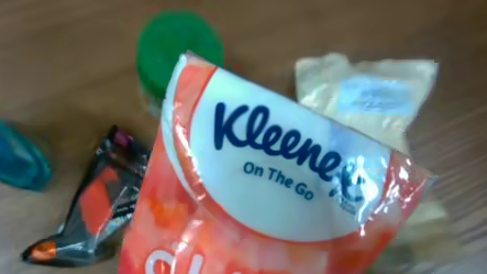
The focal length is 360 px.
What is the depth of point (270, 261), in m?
0.065
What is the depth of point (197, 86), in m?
0.063
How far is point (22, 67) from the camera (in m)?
0.324
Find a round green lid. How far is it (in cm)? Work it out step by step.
Location: (177, 32)
Endpoints: (137, 70), (211, 27)
Apparent span = sqrt((211 - 137)^2 + (70 - 27)^2) = 86 px
True span ≈ 6.7 cm
Distance = focal length * true span / apparent span = 360 * 6.7 / 86 = 28.0 cm
